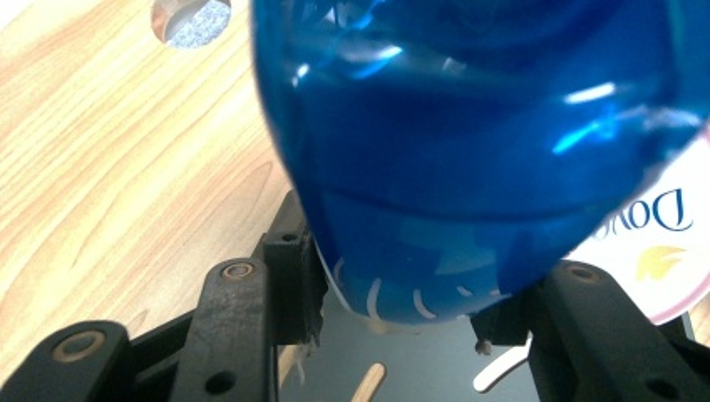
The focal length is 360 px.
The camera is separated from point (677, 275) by 4 inches.
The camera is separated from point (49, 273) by 7 inches.
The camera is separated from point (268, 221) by 8 inches.
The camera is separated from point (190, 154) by 8 inches.
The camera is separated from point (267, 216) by 8 inches.
